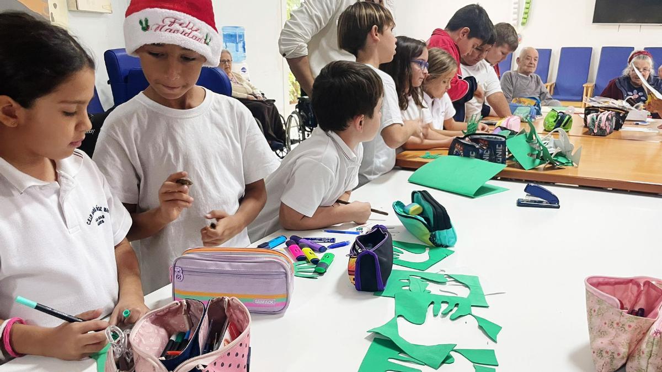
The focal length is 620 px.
The range from the camera to the purple striped pencil case @ (235, 276) is 3.5 feet.
The range from the camera to the cut green paper scrap @ (433, 277) is 4.0 feet.
The range from the camera to the green paper cutout @ (459, 176) is 6.1 feet.
The range from the camera to the marker pen @ (47, 310) is 3.0 feet.
The range from the camera to the teal pencil case @ (427, 220) is 4.6 feet.
The range from the camera to the surface at (342, 76) is 5.3 feet.
The surface at (338, 227) sits 4.9 feet from the camera.
